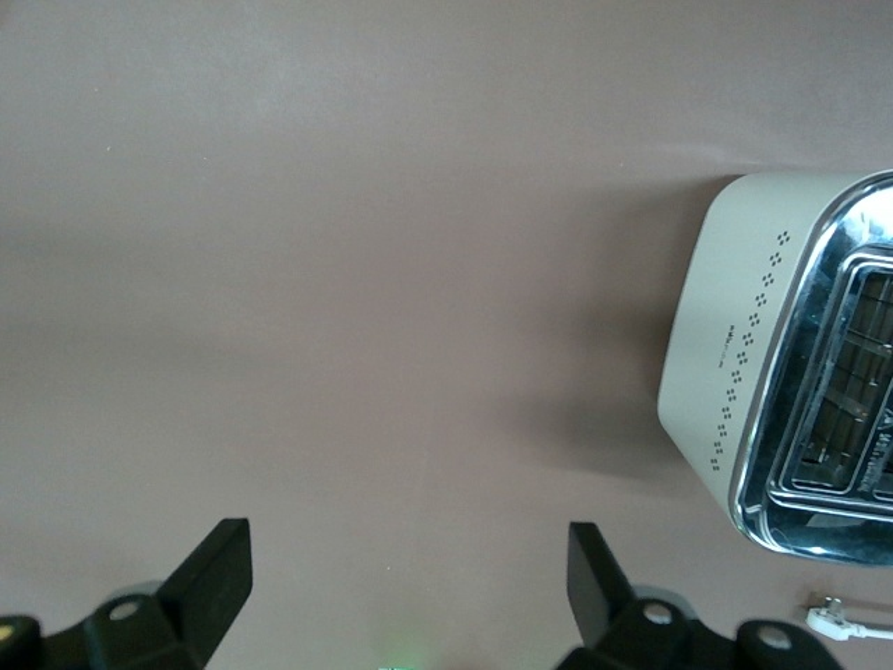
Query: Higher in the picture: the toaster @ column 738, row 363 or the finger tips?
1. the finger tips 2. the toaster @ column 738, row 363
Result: 2.
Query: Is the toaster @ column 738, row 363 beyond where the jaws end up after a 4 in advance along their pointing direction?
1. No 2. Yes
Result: 2.
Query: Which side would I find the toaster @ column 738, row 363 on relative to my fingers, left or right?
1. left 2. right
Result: 2.
